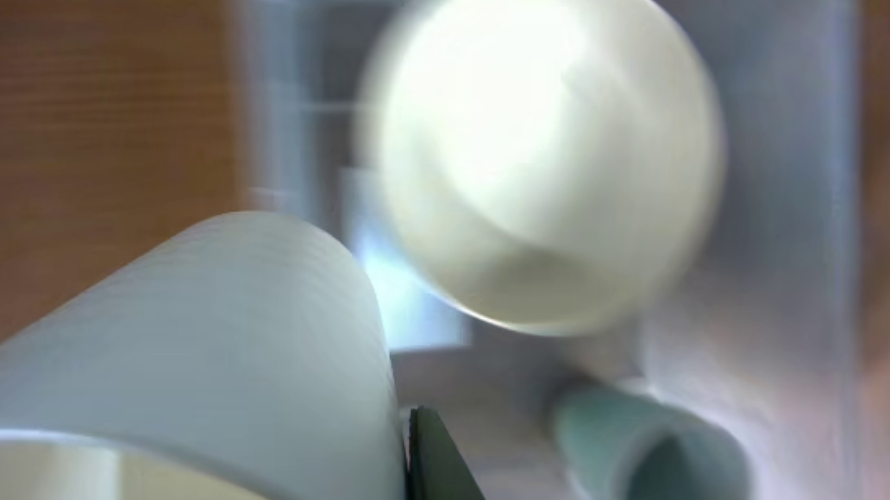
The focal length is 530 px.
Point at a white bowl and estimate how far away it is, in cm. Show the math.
Position in the image: (540, 131)
Edge pixels: (387, 220), (702, 63)
Apparent size = √((702 - 387)² + (220 - 63)²) = 352 px
Actual size ≈ 20.5 cm
Depth = focal length · actual size / apparent size = 530 · 20.5 / 352 = 30.9 cm
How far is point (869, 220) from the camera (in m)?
0.412
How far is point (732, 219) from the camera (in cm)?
39.6
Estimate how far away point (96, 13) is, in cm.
33.4
